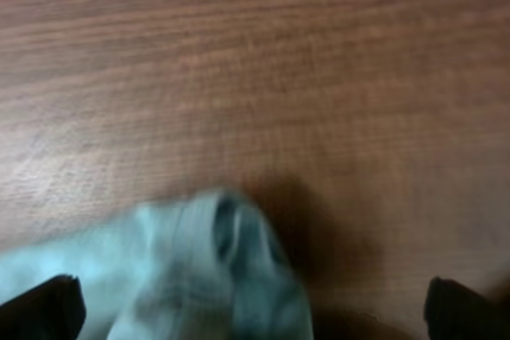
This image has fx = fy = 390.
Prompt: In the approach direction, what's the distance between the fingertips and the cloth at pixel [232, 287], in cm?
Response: Approximately 2.5 centimetres

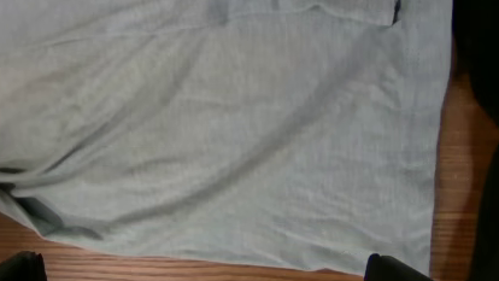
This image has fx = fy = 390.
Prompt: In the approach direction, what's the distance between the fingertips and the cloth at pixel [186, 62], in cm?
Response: Approximately 19.5 centimetres

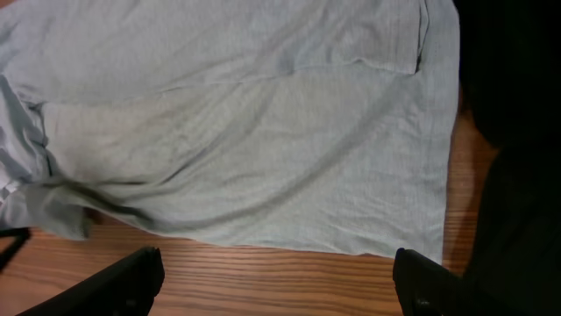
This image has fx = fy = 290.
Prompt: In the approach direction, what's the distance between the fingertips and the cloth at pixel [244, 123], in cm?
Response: Approximately 19.9 centimetres

